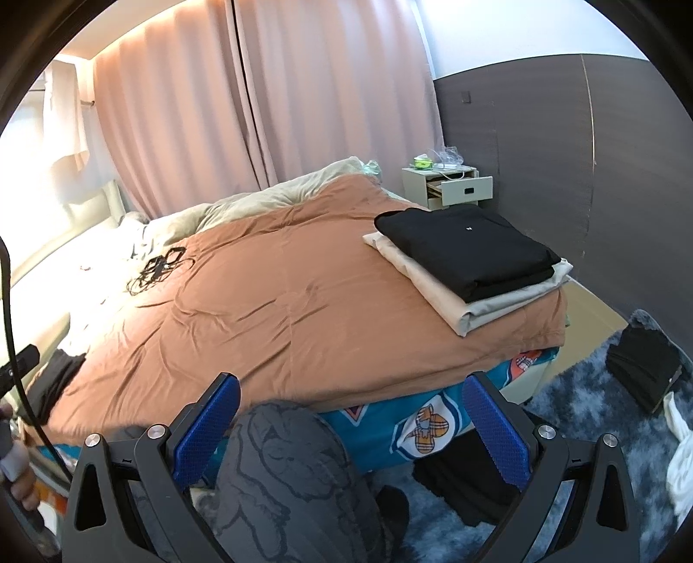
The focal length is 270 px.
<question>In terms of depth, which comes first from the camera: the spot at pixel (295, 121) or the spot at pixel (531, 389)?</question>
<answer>The spot at pixel (531, 389) is closer.</answer>
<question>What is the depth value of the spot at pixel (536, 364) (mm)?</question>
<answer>Its depth is about 460mm.</answer>
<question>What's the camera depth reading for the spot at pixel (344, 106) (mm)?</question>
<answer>It's roughly 1542mm from the lens.</answer>
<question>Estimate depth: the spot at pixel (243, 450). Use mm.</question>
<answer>About 239mm.</answer>
